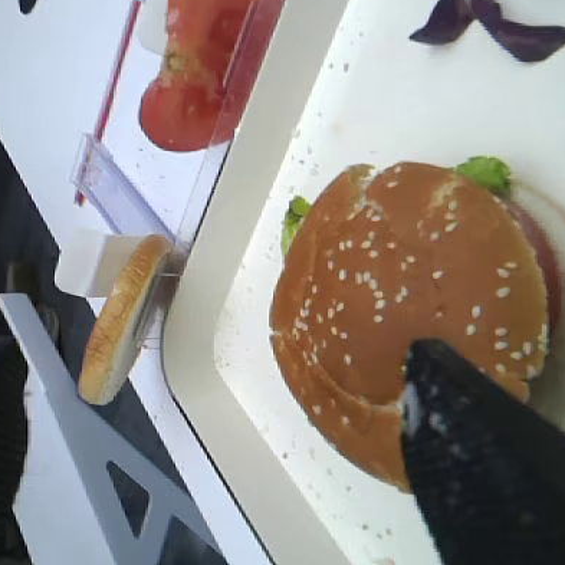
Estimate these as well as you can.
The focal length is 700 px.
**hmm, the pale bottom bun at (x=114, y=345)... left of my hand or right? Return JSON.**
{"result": "left"}

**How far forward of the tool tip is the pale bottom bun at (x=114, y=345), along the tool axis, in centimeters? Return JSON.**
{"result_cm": 16.3}

